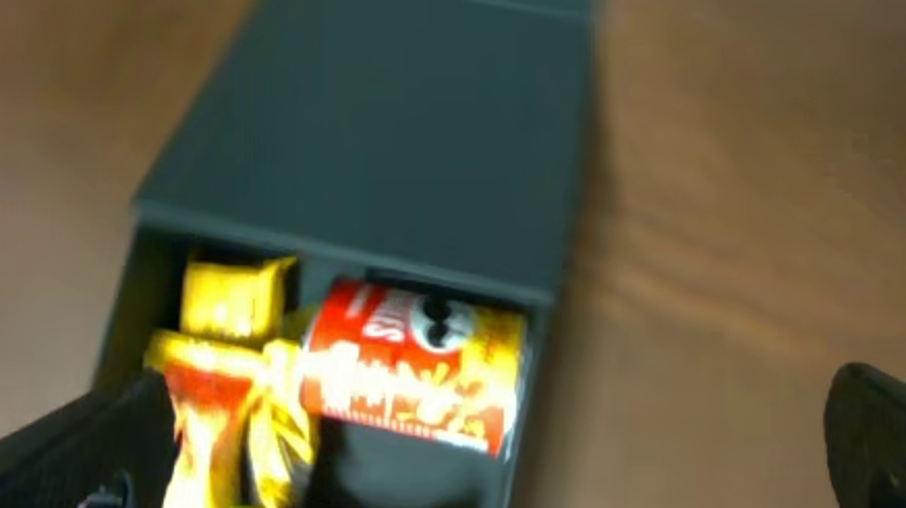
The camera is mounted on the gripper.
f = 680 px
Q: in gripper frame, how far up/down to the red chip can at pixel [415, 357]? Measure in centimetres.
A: Down by 13.2 centimetres
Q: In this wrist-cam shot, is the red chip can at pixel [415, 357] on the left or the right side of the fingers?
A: Left
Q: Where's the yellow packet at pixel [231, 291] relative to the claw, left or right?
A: Left
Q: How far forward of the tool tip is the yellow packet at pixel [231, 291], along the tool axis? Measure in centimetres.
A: Around 22.0 centimetres
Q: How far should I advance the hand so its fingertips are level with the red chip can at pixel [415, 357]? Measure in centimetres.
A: Around 17.0 centimetres
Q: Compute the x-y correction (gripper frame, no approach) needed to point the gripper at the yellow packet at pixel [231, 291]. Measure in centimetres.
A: Left by 13.6 centimetres, down by 13.1 centimetres
